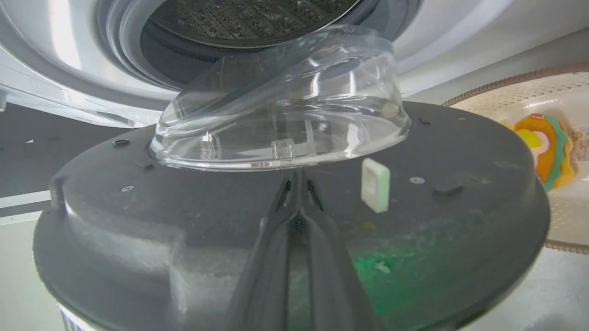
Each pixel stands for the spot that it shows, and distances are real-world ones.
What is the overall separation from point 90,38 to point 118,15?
0.048 m

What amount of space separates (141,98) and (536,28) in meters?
0.562

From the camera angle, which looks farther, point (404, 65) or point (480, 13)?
point (404, 65)

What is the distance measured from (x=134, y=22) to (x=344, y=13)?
0.304 meters

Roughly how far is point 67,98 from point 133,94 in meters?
0.078

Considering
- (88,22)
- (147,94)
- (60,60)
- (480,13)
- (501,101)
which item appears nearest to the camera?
(88,22)

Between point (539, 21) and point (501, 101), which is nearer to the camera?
point (539, 21)

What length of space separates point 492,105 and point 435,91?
0.631 feet

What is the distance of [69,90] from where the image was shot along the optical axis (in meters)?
0.257

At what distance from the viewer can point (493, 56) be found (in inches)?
13.72

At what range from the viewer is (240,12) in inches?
16.32

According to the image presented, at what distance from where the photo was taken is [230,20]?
0.405 metres

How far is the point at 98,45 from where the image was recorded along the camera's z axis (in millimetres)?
194

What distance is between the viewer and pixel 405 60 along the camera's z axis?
0.363 meters

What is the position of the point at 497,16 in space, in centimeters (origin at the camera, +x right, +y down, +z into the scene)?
(21.4, -15.4, 22.3)

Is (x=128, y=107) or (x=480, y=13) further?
(x=128, y=107)

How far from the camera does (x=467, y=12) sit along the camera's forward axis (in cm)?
23.7

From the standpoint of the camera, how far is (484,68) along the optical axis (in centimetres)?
40.9

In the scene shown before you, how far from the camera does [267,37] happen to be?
0.425 meters

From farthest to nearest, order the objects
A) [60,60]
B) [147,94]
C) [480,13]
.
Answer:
[147,94] → [480,13] → [60,60]

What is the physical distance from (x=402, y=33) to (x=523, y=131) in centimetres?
27.0

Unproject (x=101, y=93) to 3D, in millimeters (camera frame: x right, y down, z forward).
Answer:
(-260, -96, 298)

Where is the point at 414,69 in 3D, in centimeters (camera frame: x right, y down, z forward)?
(20.8, -16.1, 38.2)
